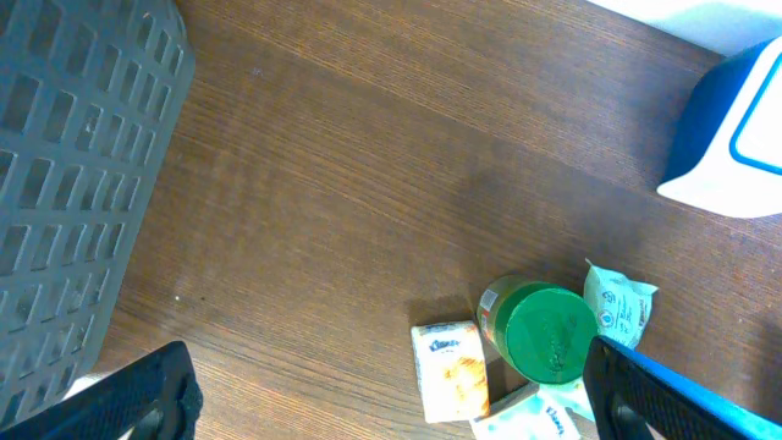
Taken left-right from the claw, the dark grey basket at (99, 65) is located 6.7 inches left.
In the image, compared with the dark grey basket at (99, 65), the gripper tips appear lower.
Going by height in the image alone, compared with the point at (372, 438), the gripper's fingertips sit higher.
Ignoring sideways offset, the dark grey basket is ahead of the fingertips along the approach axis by 6.8 inches.
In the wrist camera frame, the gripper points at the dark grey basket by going up.
